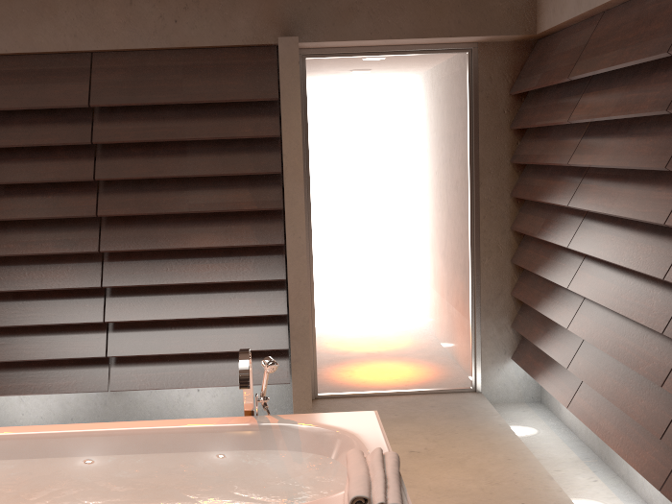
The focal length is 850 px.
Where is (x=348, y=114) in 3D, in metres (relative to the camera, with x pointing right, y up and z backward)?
(0.07, 0.77, -4.80)

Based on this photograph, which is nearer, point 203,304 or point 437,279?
point 203,304

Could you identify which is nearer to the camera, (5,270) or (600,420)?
(600,420)

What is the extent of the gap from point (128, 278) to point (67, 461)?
172cm

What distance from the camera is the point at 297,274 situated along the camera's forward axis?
4.35m

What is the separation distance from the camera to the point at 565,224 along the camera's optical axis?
4.09 meters

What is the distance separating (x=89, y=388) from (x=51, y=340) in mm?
332

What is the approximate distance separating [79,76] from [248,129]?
0.93m

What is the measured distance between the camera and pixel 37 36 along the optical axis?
437 cm

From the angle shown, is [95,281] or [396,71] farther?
[396,71]

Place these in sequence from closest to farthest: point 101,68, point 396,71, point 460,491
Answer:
point 460,491
point 101,68
point 396,71

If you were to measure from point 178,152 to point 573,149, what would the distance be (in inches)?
78.4

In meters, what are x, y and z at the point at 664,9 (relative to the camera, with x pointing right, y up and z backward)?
(1.17, 0.87, -3.10)

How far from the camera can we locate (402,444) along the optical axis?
4159 mm

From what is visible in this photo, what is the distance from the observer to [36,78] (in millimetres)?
4400

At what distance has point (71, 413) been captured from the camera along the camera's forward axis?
4.71 m

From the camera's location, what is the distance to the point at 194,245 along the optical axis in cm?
447

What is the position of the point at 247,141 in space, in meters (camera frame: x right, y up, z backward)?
(-0.47, 0.59, -4.51)

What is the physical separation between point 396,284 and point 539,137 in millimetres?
1140

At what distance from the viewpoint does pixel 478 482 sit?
3.67m

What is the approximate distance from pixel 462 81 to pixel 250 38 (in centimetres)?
123

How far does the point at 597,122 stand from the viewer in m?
3.78

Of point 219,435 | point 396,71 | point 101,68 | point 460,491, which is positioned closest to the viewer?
point 219,435
